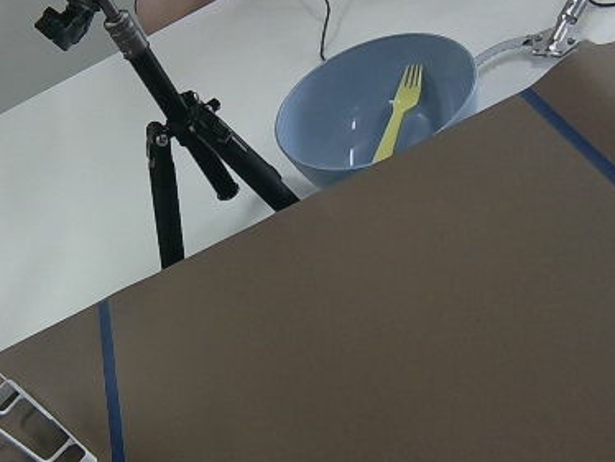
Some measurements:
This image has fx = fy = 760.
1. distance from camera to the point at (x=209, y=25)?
Approx. 116.5 cm
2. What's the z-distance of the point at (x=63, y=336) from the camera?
Approx. 64.0 cm
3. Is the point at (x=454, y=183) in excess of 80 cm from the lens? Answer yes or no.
No
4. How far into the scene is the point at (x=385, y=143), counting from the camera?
Approx. 75.8 cm
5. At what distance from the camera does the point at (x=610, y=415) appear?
Approx. 42.7 cm
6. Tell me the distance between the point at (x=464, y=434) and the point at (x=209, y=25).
Approx. 87.0 cm
